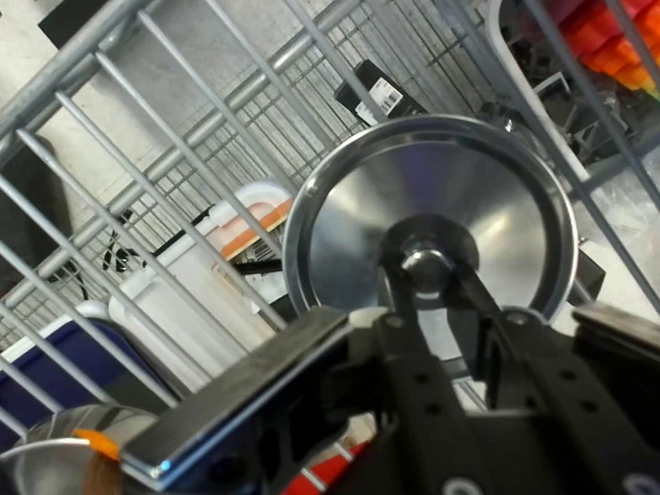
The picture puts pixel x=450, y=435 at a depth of 77mm.
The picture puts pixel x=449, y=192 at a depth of 178mm.
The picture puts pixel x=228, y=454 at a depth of 86mm.
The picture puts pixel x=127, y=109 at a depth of 861mm.
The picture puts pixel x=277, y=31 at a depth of 777mm.
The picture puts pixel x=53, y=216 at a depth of 926mm.
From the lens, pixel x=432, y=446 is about 74mm away.
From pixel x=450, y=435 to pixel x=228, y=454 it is 37mm.
